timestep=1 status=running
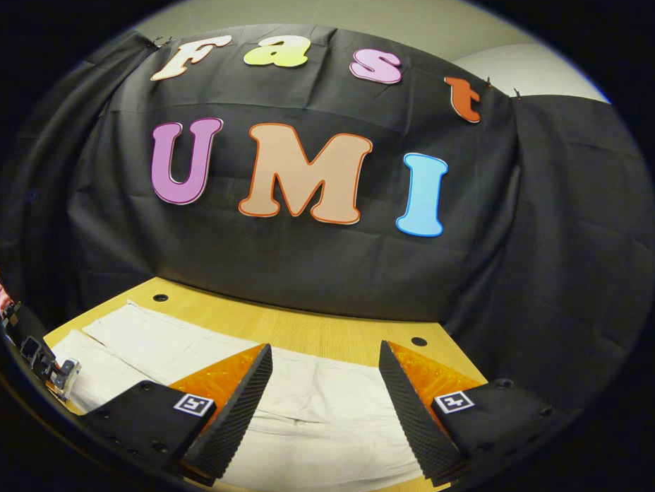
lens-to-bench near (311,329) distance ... 58 cm
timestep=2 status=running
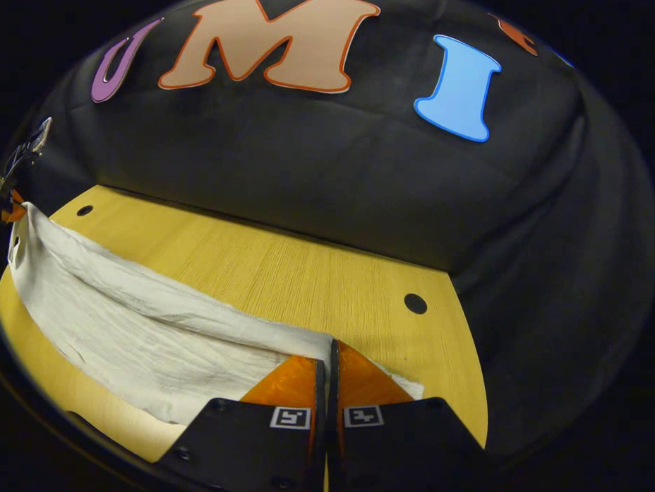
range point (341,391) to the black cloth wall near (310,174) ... 34 cm
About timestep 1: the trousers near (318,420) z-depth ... 27 cm
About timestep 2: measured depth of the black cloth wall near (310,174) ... 35 cm
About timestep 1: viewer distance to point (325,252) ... 63 cm
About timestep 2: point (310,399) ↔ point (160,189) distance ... 49 cm
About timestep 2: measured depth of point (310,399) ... 8 cm
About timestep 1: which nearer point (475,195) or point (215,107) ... point (215,107)
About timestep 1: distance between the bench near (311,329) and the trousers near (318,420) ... 32 cm
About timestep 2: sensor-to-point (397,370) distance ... 27 cm
